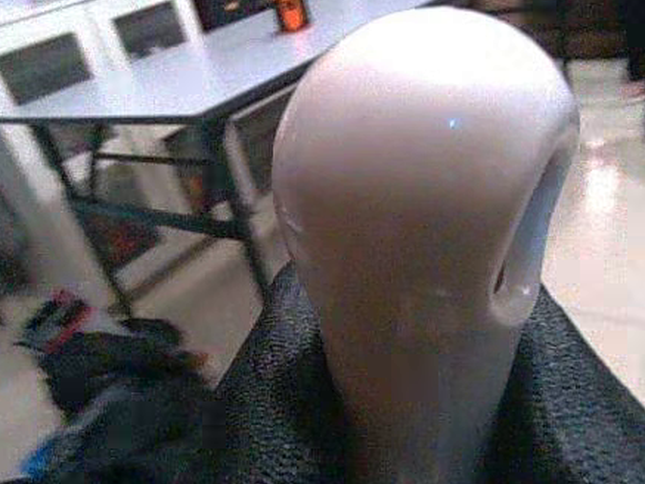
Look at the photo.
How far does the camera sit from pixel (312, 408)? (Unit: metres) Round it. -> approximately 0.06 m
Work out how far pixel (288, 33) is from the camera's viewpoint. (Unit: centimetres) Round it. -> approximately 123 cm
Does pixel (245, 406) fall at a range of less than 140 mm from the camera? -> yes
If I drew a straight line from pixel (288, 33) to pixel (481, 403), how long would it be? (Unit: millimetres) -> approximately 1250 mm
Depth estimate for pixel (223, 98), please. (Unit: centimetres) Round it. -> approximately 85 cm
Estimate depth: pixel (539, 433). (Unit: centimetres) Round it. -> approximately 6 cm
